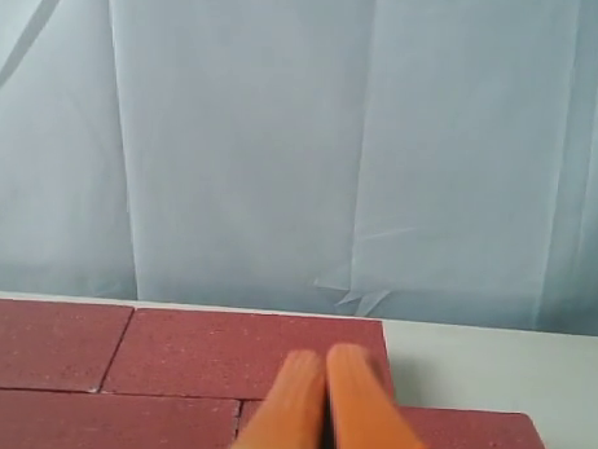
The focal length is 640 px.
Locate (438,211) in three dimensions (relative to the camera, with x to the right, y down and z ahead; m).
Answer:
(0.151, -0.014, 0.684)

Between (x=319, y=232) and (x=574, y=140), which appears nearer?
(x=574, y=140)

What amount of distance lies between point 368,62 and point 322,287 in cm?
26.2

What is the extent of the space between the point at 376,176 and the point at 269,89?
0.142 meters

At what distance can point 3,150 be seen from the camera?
2.247 feet

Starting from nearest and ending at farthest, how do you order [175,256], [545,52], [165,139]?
[545,52] → [165,139] → [175,256]

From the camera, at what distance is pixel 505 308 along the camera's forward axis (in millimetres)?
736

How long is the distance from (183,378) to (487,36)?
415 mm

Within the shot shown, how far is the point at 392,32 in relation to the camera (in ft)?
1.978

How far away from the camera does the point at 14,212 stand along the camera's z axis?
28.21 inches

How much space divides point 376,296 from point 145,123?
1.044 ft

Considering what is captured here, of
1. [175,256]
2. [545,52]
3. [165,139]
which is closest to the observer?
[545,52]

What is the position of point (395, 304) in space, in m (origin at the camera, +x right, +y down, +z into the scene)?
(0.113, 0.094, 0.742)

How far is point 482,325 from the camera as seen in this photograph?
74.9 centimetres

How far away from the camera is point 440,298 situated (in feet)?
2.409

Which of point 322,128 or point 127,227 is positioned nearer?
point 322,128

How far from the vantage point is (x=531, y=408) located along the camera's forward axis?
1.950 feet

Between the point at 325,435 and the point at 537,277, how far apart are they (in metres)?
0.676

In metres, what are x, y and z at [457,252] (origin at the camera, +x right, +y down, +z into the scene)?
(0.178, 0.032, 0.706)

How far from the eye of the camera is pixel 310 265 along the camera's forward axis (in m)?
0.724

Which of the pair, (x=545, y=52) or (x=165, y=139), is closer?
(x=545, y=52)

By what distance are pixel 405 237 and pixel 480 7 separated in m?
0.249

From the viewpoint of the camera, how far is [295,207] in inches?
27.24
